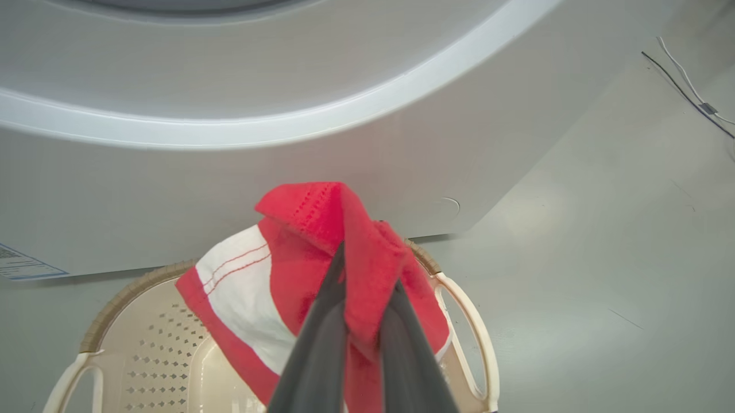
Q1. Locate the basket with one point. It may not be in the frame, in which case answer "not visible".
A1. (150, 356)

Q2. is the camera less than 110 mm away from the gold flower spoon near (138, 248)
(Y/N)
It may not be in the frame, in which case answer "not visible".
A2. not visible

